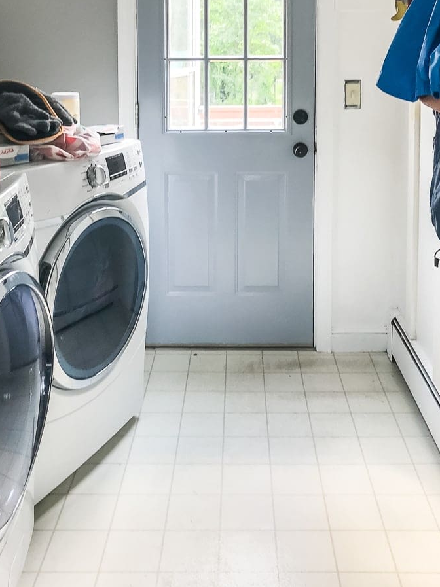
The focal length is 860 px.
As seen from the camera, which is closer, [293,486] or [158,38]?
[293,486]

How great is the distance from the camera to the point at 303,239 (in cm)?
363

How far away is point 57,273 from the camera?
215 centimetres

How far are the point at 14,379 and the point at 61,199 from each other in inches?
23.4

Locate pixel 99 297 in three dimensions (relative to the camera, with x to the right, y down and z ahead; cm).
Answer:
(-35, 1, 250)

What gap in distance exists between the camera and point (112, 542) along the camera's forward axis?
2.21 meters

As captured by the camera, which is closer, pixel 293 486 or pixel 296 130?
pixel 293 486

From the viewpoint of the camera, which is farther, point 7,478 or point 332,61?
point 332,61

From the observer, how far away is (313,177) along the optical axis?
3.58m

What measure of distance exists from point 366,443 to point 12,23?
7.05 feet

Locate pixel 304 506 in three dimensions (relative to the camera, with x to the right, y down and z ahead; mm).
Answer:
(232, 588, 2391)

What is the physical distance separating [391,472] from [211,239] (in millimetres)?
1409

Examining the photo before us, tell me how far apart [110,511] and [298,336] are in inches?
61.3

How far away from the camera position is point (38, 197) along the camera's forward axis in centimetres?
208

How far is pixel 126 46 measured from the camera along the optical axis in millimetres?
3452

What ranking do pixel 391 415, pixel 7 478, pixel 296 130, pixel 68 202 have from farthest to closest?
pixel 296 130 > pixel 391 415 > pixel 68 202 > pixel 7 478

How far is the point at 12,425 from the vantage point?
174 centimetres

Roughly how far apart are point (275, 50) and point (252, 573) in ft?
7.20

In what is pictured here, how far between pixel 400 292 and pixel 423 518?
57.3 inches

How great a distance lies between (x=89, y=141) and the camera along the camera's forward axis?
2.39 m

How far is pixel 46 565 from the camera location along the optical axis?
6.90 ft

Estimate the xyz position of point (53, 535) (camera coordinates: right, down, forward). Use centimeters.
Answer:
(-44, 63, 224)

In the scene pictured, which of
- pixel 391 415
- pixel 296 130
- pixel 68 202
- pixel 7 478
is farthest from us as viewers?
pixel 296 130
